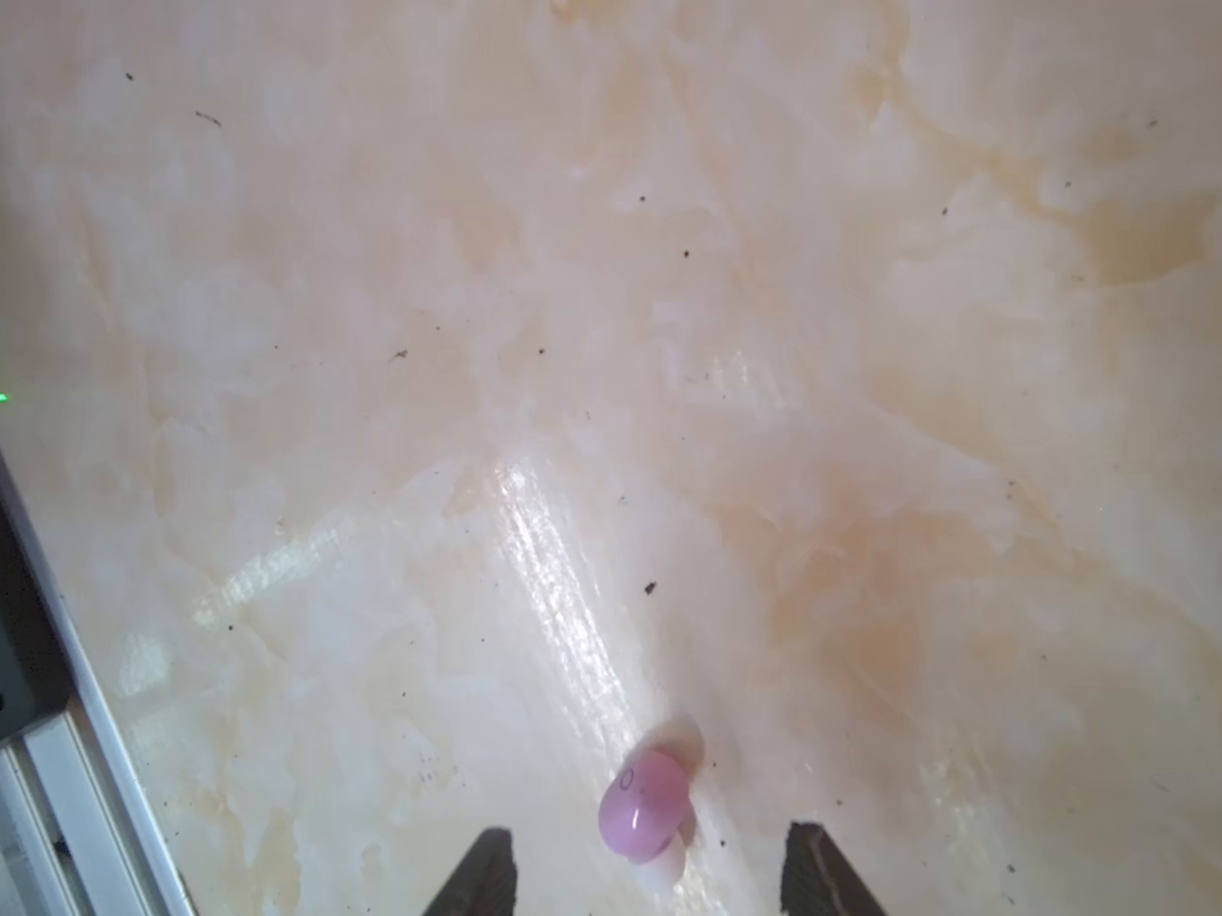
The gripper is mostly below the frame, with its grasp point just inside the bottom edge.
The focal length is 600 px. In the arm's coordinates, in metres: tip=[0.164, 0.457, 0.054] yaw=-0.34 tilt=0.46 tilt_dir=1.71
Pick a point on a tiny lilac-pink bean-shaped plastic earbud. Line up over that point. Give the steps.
Tiny lilac-pink bean-shaped plastic earbud: at (643, 816)
Spot straight below the gripper: (684, 764)
Gap right in the picture ≈ -0.007 m
Gap up in the picture ≈ -0.007 m
Picture right, in the arm's axes = (cos(yaw), sin(yaw)) = (cos(-0.34), sin(-0.34)) = (0.943, -0.333)
Picture up, in the arm's axes = (-sin(yaw), cos(yaw)) = (0.333, 0.943)
Move = gap right * picture right + gap up * picture up = -0.007 * (0.943, -0.333) + (-0.007) * (0.333, 0.943) = (-0.009, -0.004) m
New position = tip + move = (0.164, 0.457) + (-0.009, -0.004) = (0.155, 0.453) m
Distance to move = sqrt((-0.009)^2 + (-0.004)^2) = 0.010 m
Lined up already (within 0.02 m)? 0.010 < 0.02, so yes
